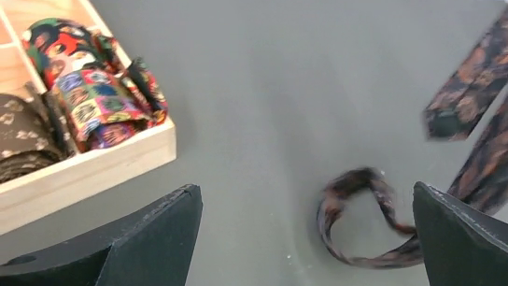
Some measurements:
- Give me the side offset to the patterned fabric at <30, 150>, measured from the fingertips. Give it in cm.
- 19.4 centimeters to the left
